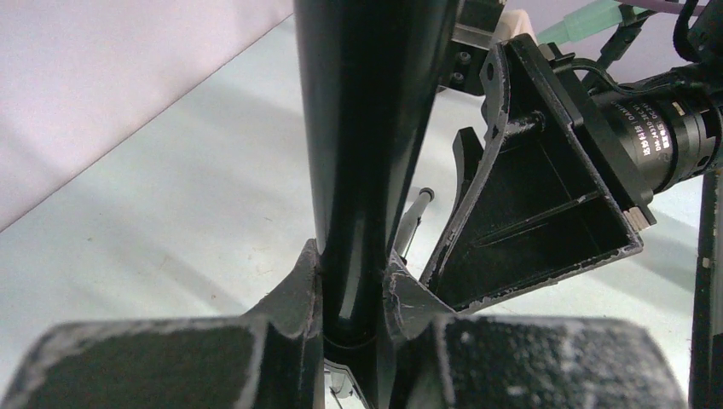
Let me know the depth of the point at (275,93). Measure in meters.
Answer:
Close to 0.545 m.
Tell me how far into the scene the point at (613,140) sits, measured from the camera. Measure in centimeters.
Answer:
About 14.8 cm.
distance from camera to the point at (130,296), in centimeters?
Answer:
I'd say 37.2 cm.
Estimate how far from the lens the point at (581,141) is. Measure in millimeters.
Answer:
The point at (581,141) sits about 150 mm away.
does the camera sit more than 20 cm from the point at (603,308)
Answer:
yes
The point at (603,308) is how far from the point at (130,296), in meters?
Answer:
0.503 m
